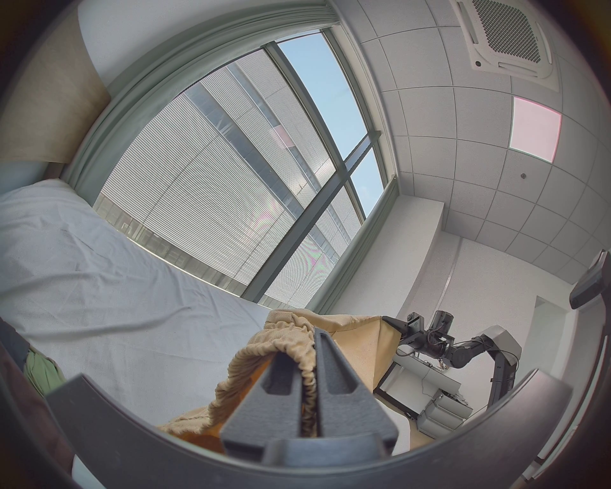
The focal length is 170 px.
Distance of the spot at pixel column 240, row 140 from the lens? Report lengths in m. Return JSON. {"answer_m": 1.01}
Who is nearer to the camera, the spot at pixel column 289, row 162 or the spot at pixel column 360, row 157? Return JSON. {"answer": "spot at pixel column 289, row 162"}
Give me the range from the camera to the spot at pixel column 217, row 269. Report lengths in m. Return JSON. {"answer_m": 1.19}
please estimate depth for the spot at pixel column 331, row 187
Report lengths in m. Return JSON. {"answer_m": 1.67}
